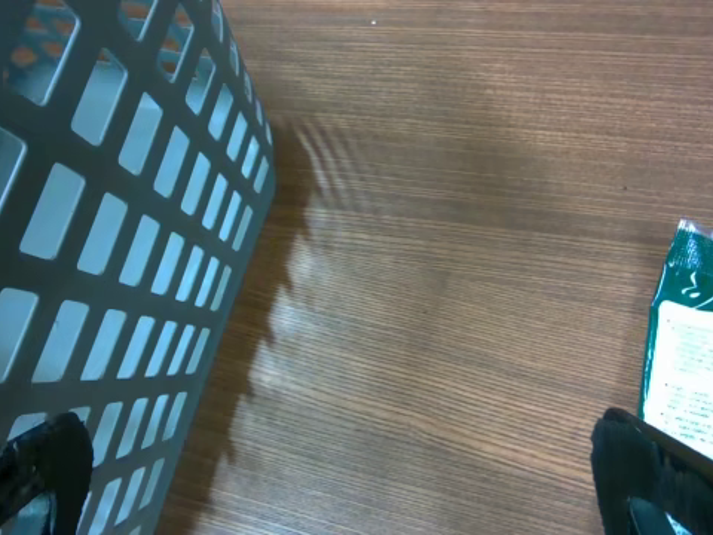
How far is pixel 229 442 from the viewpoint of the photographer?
0.30m

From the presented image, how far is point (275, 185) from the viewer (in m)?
0.34

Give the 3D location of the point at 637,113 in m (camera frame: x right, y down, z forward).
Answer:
(0.176, -0.096, 0.303)

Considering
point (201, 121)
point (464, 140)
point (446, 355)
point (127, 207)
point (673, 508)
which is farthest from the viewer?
point (464, 140)

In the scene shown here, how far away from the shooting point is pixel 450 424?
0.28 meters

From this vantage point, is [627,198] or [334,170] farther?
[334,170]

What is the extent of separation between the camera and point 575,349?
27.7 centimetres

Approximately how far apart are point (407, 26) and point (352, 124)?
85mm

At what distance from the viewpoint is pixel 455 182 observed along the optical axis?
1.033 ft

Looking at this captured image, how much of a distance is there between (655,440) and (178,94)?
182 millimetres

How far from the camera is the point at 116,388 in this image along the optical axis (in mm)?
189

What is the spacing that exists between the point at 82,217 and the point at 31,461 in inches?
3.86

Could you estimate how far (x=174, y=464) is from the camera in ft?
0.96

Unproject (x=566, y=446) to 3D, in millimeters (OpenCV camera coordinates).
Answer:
(116, 98, 267)

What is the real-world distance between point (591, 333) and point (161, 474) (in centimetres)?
25.8

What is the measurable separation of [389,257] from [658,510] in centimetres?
24.2

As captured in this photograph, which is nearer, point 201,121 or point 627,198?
point 201,121

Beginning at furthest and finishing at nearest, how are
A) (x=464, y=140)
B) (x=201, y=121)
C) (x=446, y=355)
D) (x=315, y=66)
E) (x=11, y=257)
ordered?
(x=315, y=66) → (x=464, y=140) → (x=446, y=355) → (x=201, y=121) → (x=11, y=257)

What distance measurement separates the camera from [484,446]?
0.899 feet

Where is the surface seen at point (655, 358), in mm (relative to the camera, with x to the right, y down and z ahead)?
(159, 49, 259)

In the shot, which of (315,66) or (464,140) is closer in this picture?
(464,140)

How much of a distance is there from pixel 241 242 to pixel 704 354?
0.26 meters

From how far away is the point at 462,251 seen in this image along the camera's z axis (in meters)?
0.30
